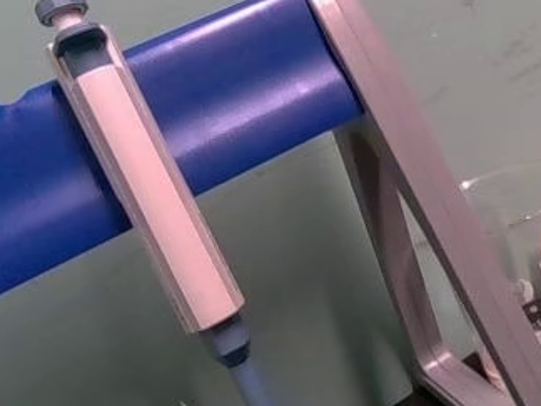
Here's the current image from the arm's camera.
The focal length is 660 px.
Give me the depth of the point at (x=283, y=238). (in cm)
45.2cm
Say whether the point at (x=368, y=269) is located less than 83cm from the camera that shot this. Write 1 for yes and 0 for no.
1
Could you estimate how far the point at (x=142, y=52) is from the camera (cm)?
27.0cm
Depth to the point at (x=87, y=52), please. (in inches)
10.0in
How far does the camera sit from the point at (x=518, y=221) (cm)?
34.9cm
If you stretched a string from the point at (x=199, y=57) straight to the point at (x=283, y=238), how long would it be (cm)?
20.0cm
